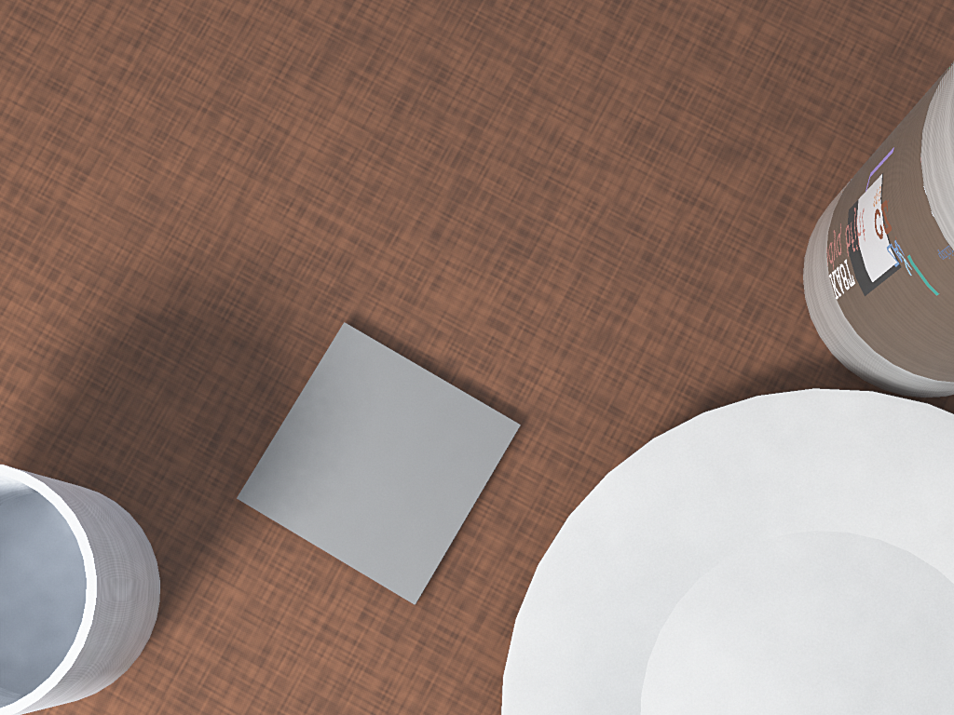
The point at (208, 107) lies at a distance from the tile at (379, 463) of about 6 inches.
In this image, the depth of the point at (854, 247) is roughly 19 inches.
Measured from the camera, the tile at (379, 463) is 22 inches away.
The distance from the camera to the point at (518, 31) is 23 inches.
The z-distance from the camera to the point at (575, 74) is 23 inches.
